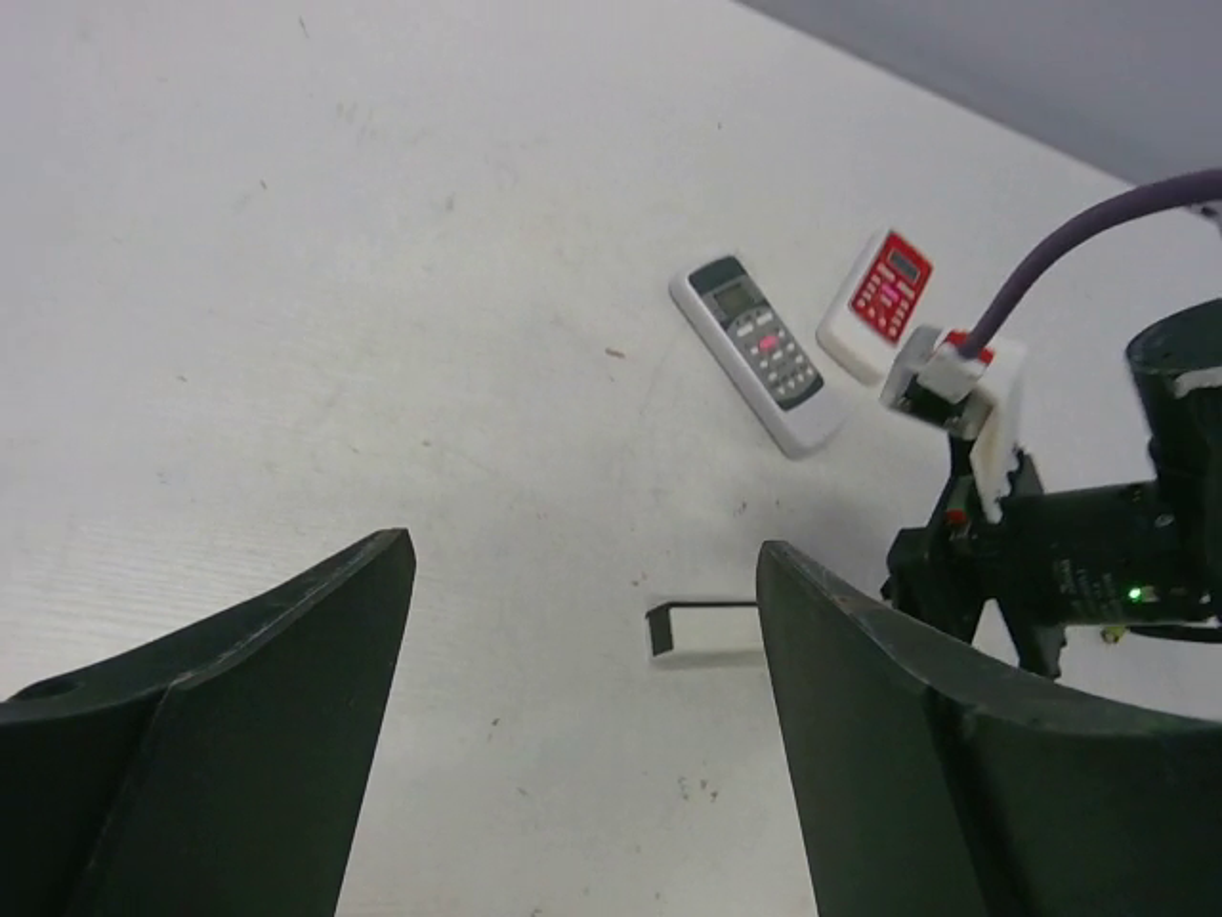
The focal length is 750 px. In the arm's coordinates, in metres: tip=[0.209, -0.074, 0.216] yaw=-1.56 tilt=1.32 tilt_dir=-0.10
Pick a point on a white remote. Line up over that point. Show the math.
White remote: pixel (718, 297)
Where the gripper would land: (408, 681)
Offset right in the picture ≈ 0.154 m
Offset up in the picture ≈ 0.231 m
Picture right, in the arm's axes = (cos(yaw), sin(yaw)) = (cos(-1.56), sin(-1.56)) = (0.011, -1.000)
Picture up, in the arm's axes = (-sin(yaw), cos(yaw)) = (1.000, 0.011)
Move = offset right × picture right + offset up × picture up = 0.154 × (0.011, -1.000) + 0.231 × (1.000, 0.011) = (0.233, -0.151) m
Target = tip + move = (0.209, -0.074) + (0.233, -0.151) = (0.442, -0.225) m
Distance to move = √(0.233² + (-0.151)²) = 0.278 m
Lined up before the move (within 0.02 m)? 0.278 ≥ 0.02, so no
